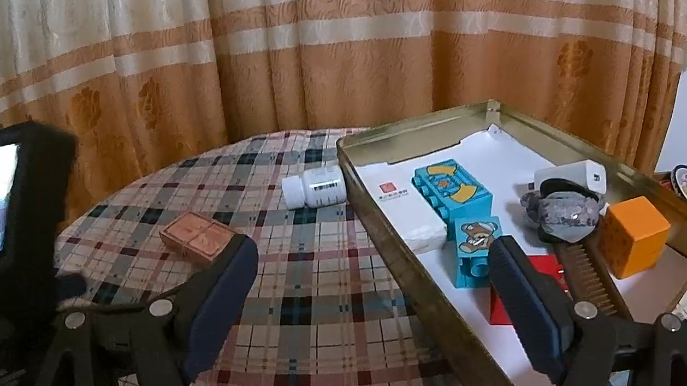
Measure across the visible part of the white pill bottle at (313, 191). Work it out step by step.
Real size ~ 3.5 cm
Edges: (310, 169), (316, 207)
Apparent size = sqrt((316 - 310)**2 + (207 - 169)**2) = 38 px
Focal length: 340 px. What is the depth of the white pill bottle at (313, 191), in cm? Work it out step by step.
Distance = focal length * real size / apparent size = 340 * 3.5 / 38 = 31.3 cm
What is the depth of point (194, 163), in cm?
37.6
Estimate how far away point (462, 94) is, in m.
0.502
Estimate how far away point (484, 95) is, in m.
0.510
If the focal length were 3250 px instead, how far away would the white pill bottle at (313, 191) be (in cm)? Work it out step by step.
Distance = focal length * real size / apparent size = 3250 * 3.5 / 38 = 299.3 cm
